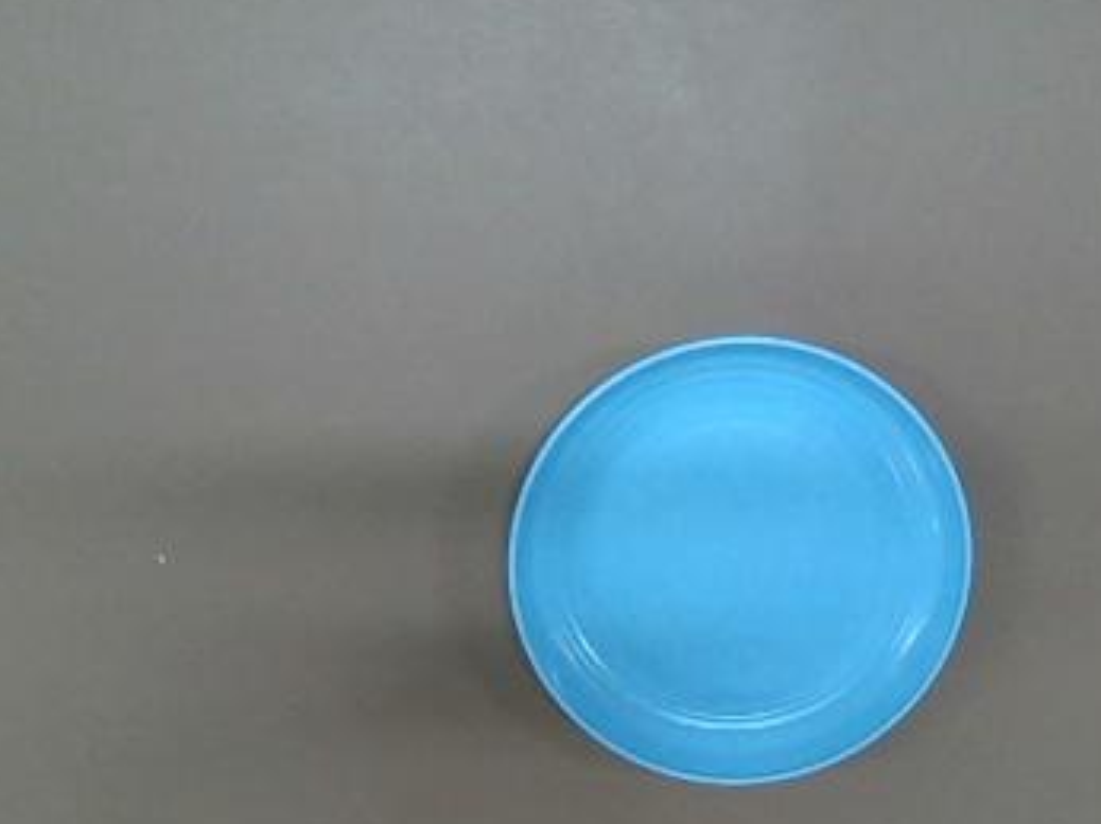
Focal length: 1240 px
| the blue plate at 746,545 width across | 19.6 centimeters. |
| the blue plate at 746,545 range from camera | 53.9 centimeters. |
